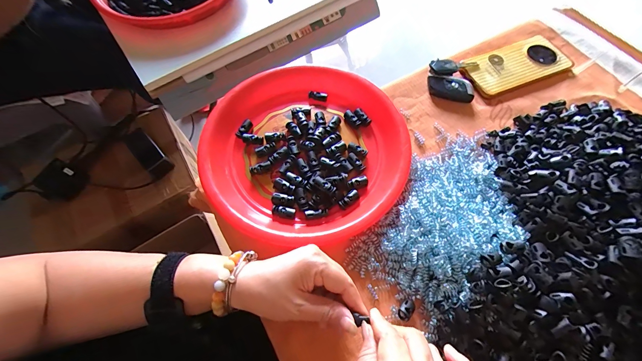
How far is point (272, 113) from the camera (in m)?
0.36
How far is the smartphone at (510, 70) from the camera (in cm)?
45.2
